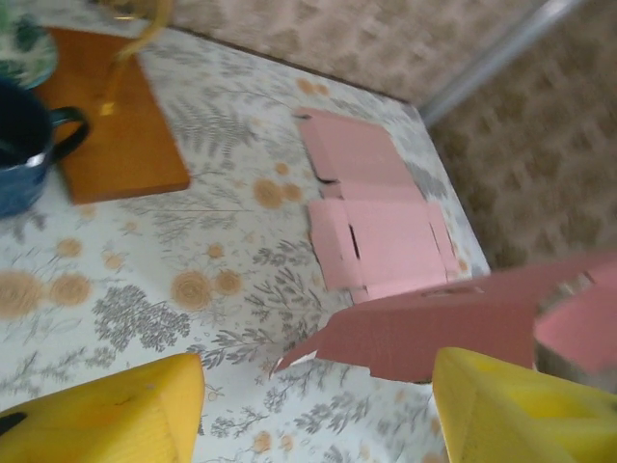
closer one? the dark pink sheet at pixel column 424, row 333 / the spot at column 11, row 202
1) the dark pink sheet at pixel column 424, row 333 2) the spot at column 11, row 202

1

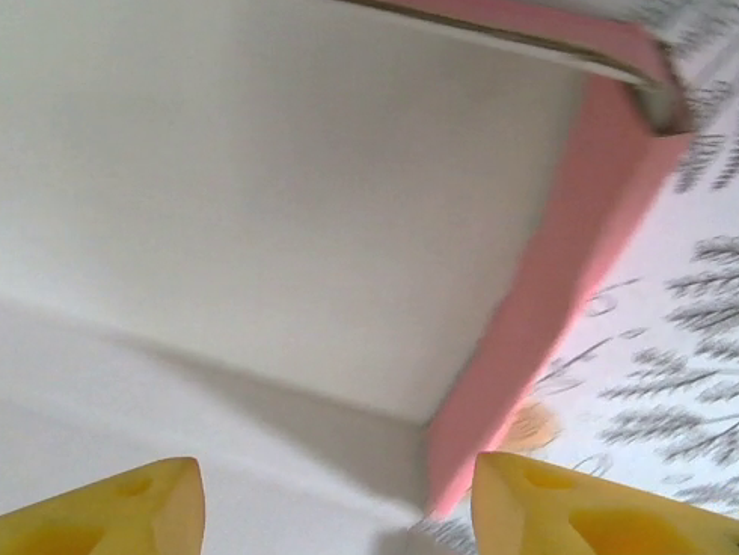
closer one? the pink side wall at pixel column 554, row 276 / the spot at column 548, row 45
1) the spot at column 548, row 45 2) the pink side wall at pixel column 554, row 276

1

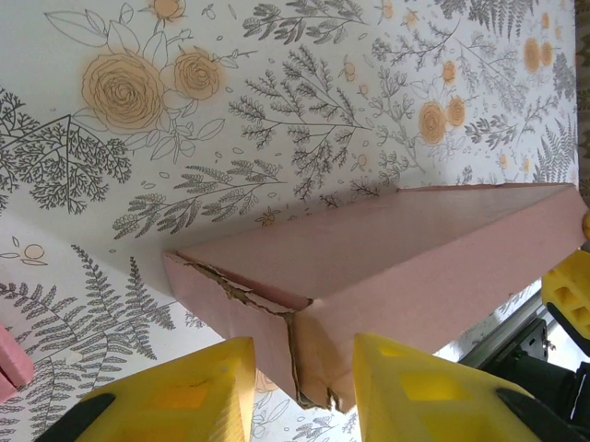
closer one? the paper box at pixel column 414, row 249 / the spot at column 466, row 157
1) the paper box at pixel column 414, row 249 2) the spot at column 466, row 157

1

